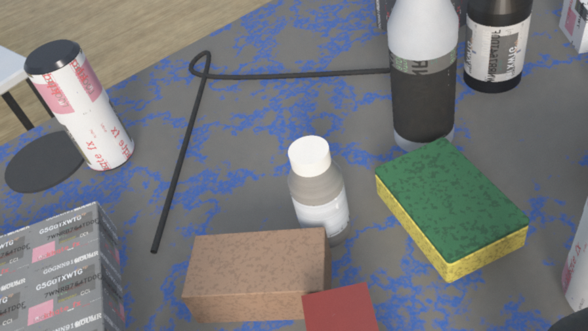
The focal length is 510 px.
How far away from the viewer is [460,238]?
369 mm

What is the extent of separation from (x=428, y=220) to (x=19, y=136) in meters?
0.501

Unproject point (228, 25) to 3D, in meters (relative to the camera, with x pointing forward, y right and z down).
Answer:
(0.714, -0.091, -0.195)

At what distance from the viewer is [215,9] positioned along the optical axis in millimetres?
2346

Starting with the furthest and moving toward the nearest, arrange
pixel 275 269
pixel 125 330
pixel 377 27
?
1. pixel 377 27
2. pixel 125 330
3. pixel 275 269

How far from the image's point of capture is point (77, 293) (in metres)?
0.387

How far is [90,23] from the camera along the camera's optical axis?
8.151 feet

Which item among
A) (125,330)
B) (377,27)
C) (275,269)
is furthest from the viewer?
(377,27)

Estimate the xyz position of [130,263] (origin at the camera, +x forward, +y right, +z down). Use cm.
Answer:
(45.2, -14.5, 8.7)

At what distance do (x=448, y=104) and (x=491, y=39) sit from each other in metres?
0.088

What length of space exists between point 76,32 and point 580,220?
2.546 meters

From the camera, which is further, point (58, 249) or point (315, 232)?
point (58, 249)

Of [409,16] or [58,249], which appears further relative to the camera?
[58,249]

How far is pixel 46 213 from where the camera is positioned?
1.697ft

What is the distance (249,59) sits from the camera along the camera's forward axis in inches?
25.39

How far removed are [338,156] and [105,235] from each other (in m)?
0.224

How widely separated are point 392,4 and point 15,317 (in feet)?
1.595

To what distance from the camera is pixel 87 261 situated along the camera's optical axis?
40.7 cm

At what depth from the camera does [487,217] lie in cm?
37.7

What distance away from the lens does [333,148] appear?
0.504 metres

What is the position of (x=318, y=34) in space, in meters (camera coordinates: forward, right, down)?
(0.655, 0.032, -0.168)

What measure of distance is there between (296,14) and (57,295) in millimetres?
473
